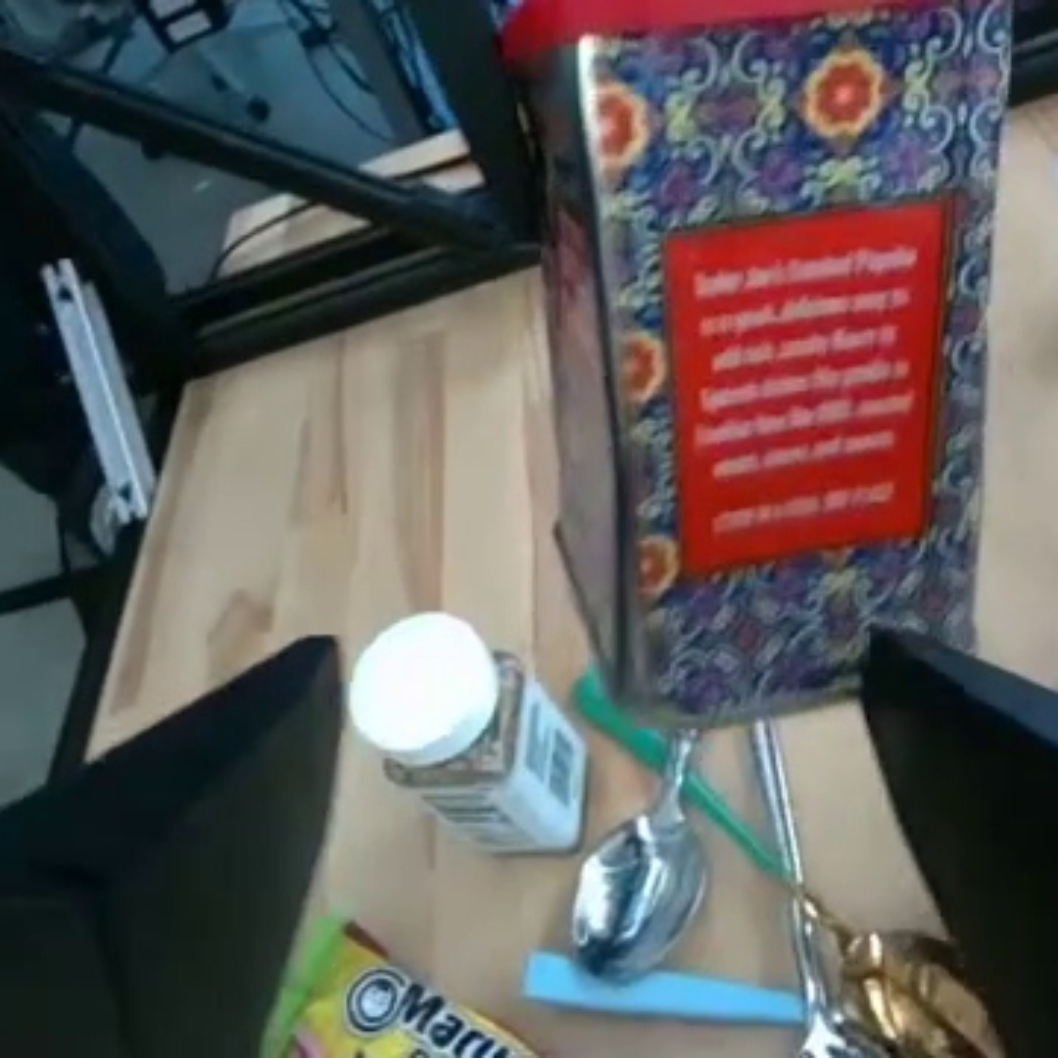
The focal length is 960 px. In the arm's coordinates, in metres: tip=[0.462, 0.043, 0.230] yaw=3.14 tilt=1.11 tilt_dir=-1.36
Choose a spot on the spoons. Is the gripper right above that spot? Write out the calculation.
Spoons: pixel (636, 865)
Going straight down, the gripper lands at: (648, 713)
Offset right in the image ~ -0.067 m
Offset up in the image ~ 0.064 m (measured in the arm's xy plane; from this camera angle, the point appears below the landing spot)
Image right, in the arm's axes = (cos(yaw), sin(yaw)) = (cos(3.14), sin(3.14)) = (-1.000, 0.002)
Image up, in the arm's axes = (-sin(yaw), cos(yaw)) = (-0.002, -1.000)
Move = offset right * image right + offset up * image up = -0.067 * (-1.000, 0.002) + 0.064 * (-0.002, -1.000) = (0.067, -0.064) m
New position = tip + move = (0.462, 0.043) + (0.067, -0.064) = (0.529, -0.021) m
Distance to move = sqrt(0.067**2 + (-0.064)**2) = 0.093 m
Lined up (within 0.02 m)? 0.093 >= 0.02, so no
